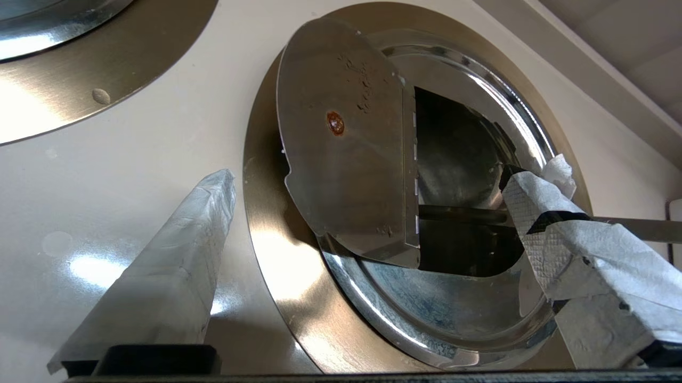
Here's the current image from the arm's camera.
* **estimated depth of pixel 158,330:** 6.3 cm
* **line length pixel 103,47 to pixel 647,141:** 50.7 cm
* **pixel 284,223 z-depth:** 17.7 cm
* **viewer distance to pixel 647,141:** 38.4 cm
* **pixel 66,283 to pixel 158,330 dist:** 10.1 cm
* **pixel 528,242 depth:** 10.2 cm
